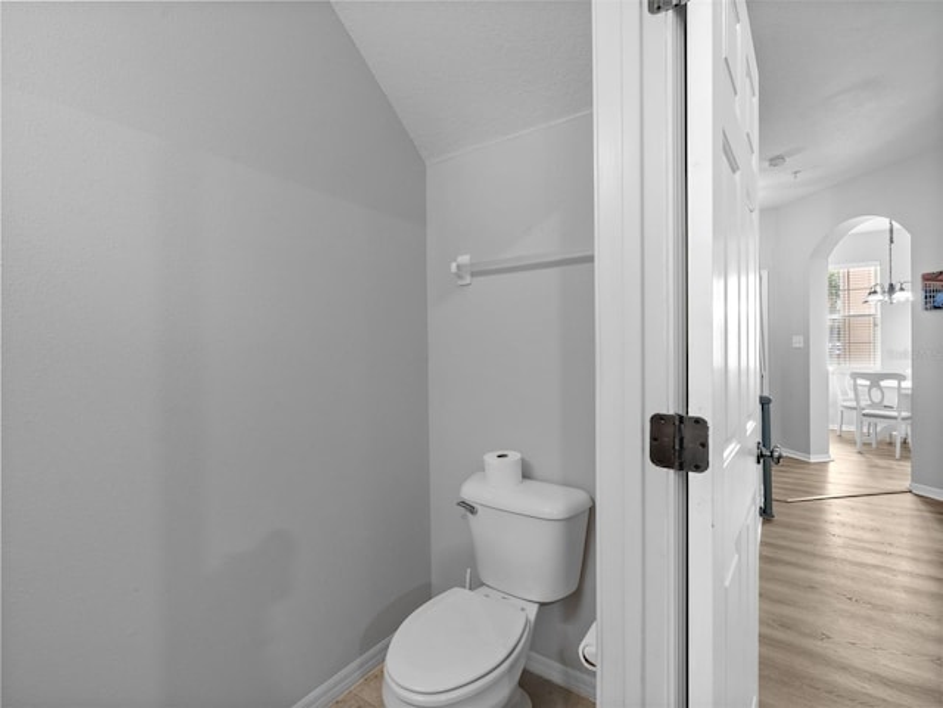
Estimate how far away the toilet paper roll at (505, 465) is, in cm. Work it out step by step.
Endpoints: (483, 467), (522, 467)
Actual span ≈ 13.4 cm
Apparent span = 522 − 483 = 39 px
Focal length ≈ 480 px
Depth = focal length × actual span / apparent span = 480 × 13.4 / 39 = 164.9 cm
